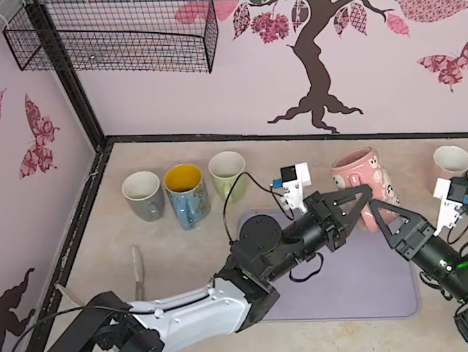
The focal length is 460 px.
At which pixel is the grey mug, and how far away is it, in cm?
(142, 189), 102.8 cm
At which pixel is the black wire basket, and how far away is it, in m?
(126, 22), 0.969 m
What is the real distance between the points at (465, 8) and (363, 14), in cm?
22.1
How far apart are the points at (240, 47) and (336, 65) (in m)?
0.236
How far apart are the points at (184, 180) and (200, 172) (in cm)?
3.9
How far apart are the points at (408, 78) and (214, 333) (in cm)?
81.6
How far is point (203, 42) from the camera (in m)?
0.842
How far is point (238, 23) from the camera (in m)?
1.034
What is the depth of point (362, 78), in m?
1.162
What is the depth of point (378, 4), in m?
0.999
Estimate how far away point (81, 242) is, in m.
1.050
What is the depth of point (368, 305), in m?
0.933
